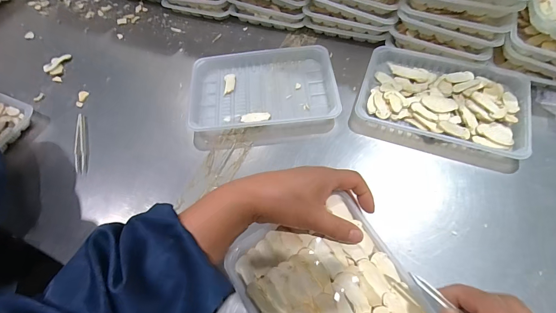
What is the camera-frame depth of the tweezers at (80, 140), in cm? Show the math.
Edge pixels: (81, 113), (80, 174)
Physical size parallel to the image plane ≈ 9.5 cm
Apparent size = √((81 − 80)² + (174 − 113)²) = 61 px
Focal length ≈ 300 px
Depth = focal length × physical size / apparent size = 300 × 9.5 / 61 = 46.7 cm
